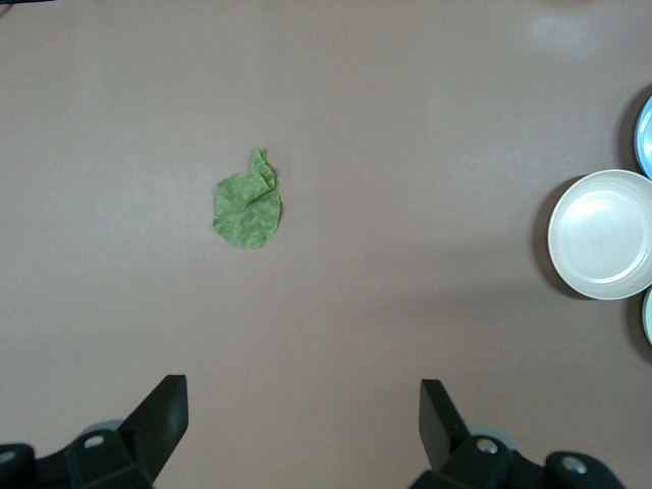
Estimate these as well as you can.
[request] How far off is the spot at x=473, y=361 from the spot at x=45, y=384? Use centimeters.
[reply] 67.8
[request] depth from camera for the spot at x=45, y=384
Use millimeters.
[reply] 616
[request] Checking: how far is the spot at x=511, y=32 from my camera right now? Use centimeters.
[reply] 59.5
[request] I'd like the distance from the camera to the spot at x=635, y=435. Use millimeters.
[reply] 640
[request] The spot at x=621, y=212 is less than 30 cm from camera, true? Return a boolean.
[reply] false
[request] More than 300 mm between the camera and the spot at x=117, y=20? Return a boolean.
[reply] true
